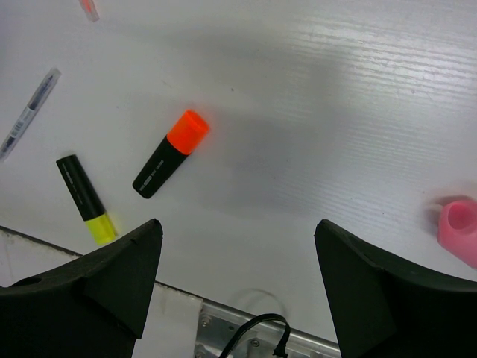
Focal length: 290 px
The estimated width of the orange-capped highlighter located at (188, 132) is 2.6 cm.
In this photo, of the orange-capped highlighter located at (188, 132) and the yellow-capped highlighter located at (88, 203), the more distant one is the yellow-capped highlighter.
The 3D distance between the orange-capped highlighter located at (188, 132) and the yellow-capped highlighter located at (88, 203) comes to 15.3 cm.
